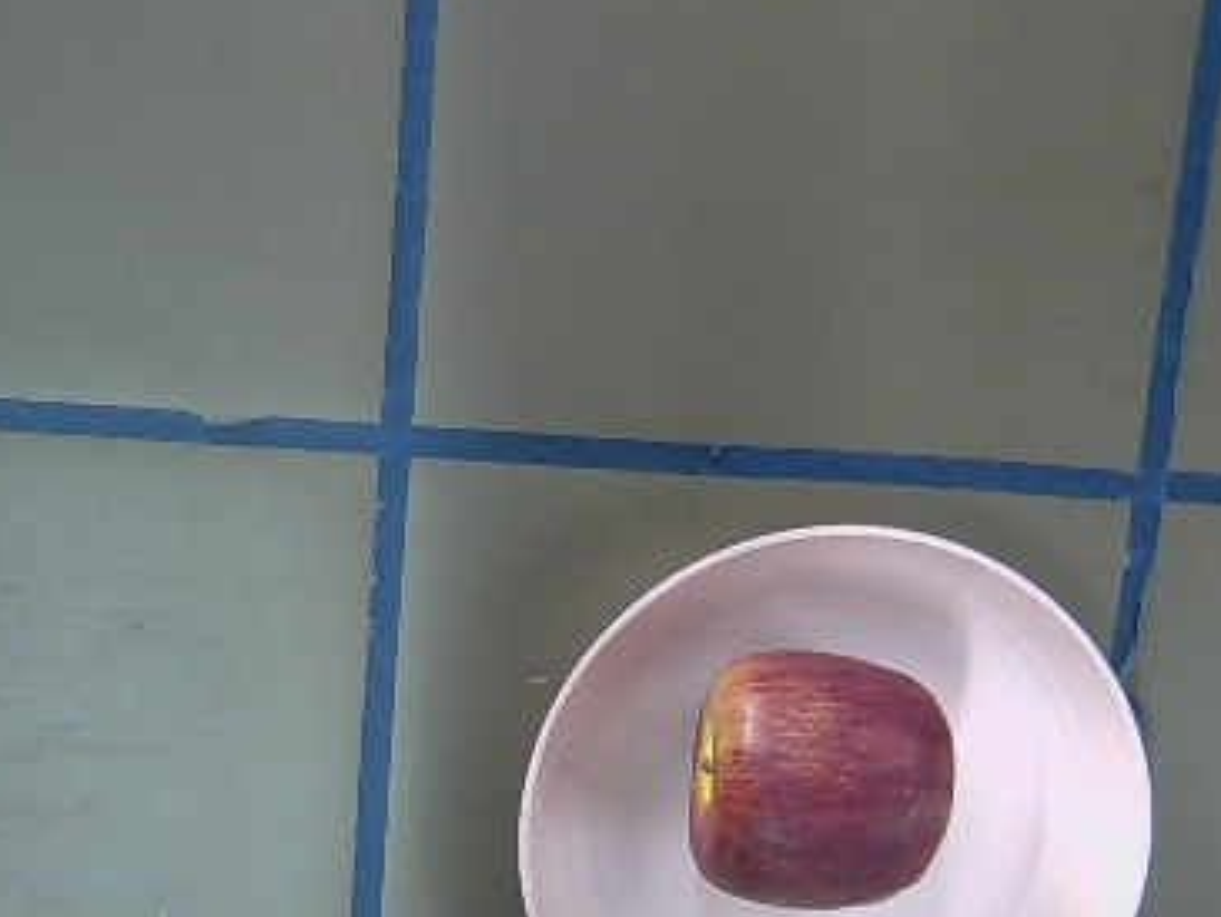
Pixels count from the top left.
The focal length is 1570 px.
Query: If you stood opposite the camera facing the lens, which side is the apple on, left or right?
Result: left
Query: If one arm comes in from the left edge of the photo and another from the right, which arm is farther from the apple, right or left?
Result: left
